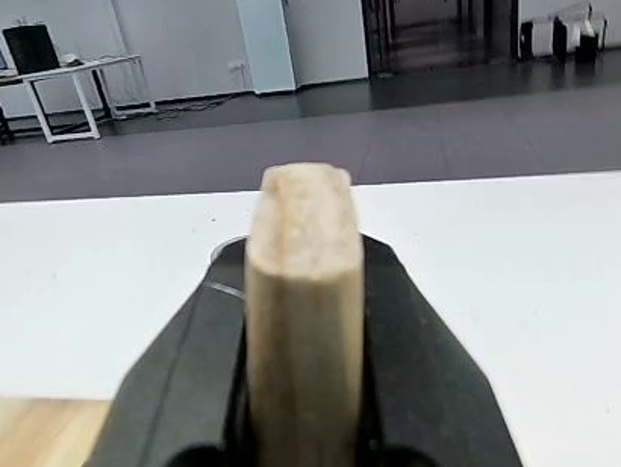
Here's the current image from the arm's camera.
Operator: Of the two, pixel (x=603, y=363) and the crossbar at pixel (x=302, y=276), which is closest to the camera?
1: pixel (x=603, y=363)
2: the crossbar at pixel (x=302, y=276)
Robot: 2
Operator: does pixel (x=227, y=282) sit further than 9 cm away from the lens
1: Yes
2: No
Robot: 2
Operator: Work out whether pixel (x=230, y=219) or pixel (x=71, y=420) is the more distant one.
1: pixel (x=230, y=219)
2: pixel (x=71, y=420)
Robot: 1
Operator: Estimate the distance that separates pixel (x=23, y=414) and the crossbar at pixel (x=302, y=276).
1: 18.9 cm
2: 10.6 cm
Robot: 1
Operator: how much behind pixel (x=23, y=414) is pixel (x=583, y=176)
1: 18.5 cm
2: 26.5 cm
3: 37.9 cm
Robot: 1
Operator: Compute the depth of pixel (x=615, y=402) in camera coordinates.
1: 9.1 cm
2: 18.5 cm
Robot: 2
